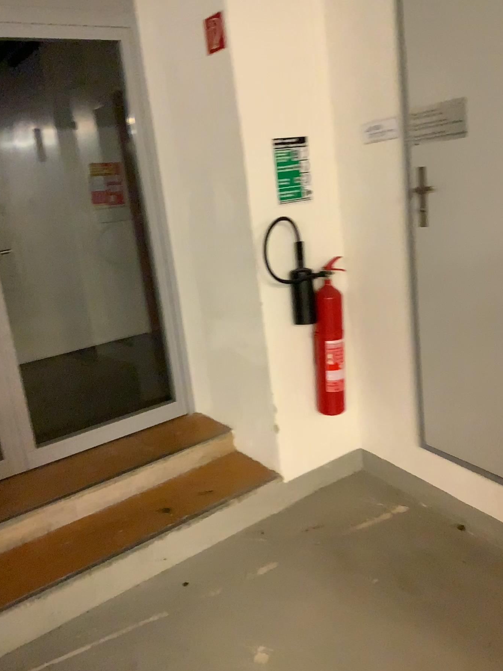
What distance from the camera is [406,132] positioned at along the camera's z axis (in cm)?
232

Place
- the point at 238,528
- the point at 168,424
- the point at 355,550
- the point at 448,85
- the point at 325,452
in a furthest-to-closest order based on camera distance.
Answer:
the point at 168,424 → the point at 325,452 → the point at 238,528 → the point at 355,550 → the point at 448,85

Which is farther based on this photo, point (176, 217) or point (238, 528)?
point (176, 217)

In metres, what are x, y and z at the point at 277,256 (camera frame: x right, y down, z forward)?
(0.12, -0.36, 2.67)

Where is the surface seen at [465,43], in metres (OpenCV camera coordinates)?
(0.72, -0.98, 1.98)

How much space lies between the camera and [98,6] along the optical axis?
2.78 meters

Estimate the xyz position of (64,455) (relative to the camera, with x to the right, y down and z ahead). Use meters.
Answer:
(-0.93, 0.60, 3.00)

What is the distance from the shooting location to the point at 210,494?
9.00 feet

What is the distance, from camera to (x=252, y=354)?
2.80 meters

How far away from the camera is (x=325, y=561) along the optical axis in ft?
7.96

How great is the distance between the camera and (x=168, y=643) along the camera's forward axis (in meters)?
2.10

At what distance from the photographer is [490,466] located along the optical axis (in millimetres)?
2321

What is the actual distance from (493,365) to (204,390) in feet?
5.28

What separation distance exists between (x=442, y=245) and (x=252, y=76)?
3.47ft

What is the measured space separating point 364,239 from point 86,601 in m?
1.90

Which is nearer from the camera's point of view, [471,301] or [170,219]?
[471,301]

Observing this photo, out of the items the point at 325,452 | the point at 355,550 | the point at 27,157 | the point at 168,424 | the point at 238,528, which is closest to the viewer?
the point at 355,550

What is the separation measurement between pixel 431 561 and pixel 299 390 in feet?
3.05

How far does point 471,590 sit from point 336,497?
81cm

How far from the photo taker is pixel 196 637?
83.2 inches

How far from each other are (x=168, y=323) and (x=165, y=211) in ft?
1.99

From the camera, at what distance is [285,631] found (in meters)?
2.09

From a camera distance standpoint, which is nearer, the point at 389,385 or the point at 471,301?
the point at 471,301
